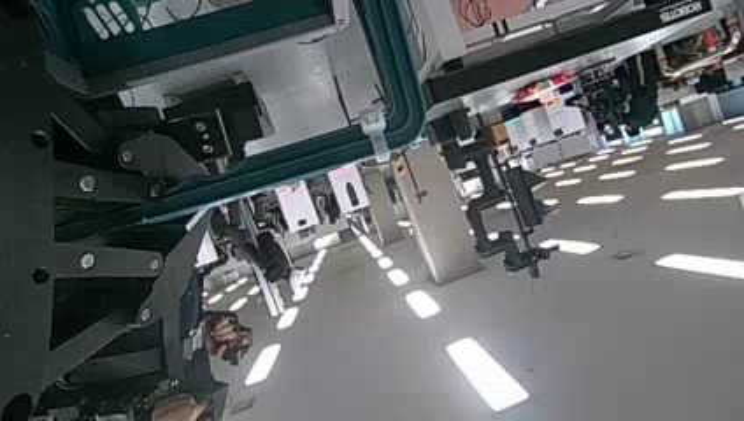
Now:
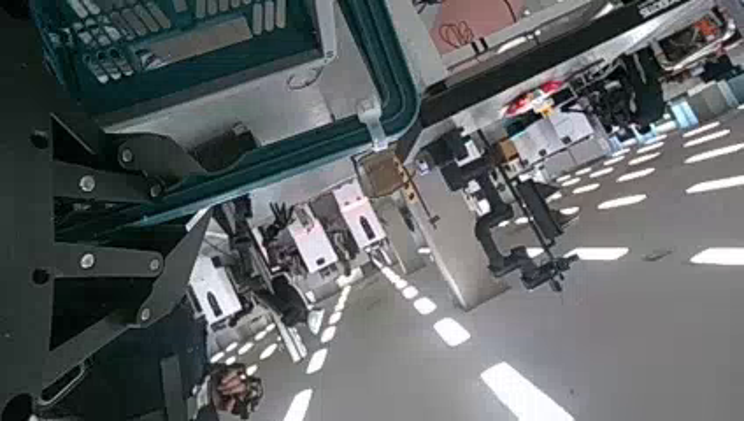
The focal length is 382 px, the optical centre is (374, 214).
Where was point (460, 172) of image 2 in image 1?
[459, 152]
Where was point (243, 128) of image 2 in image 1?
[243, 78]
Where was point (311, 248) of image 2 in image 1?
[294, 207]
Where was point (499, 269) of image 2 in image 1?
[485, 250]
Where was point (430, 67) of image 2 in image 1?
[450, 41]
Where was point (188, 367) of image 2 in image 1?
[186, 311]
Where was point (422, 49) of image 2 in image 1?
[442, 23]
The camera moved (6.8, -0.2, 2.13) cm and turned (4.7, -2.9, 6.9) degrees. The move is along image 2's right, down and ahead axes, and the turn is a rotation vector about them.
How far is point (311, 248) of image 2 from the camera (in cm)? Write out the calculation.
In image 1: (294, 207)
Lens distortion: small
With the camera's turn undone = (294, 207) rotated by (-4.7, 2.9, -6.9) degrees = (315, 247)
Disparity in x = 315 − 311 = 4 px, too small to triangulate
Estimated depth ≈ 599.8 cm
